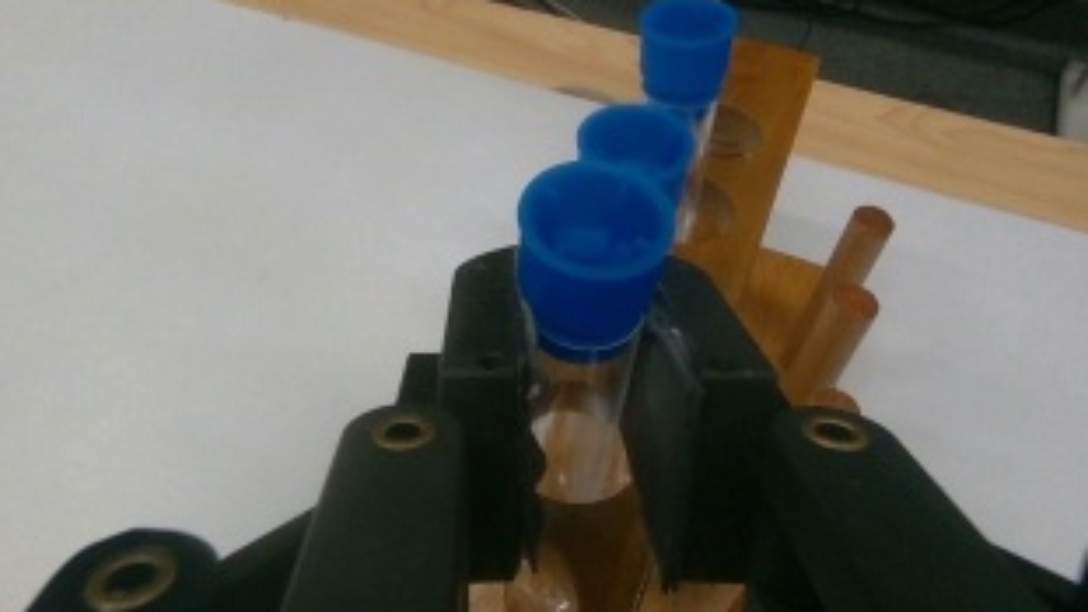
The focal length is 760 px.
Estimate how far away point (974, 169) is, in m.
0.334
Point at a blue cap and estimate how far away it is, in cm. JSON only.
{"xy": [596, 215], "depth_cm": 8.0}
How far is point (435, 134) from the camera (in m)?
0.315
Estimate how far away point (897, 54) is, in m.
1.565
